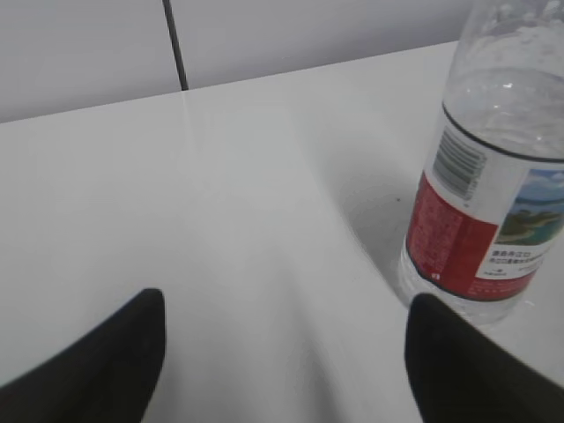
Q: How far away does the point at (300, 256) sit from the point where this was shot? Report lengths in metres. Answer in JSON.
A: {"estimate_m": 0.271}
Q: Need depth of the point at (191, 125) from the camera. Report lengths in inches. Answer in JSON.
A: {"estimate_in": 15.1}
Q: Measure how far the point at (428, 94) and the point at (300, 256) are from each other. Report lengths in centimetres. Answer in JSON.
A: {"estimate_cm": 22.9}
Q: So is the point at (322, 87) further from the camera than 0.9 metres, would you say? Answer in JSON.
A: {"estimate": false}
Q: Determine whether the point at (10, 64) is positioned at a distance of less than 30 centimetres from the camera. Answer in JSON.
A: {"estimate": false}
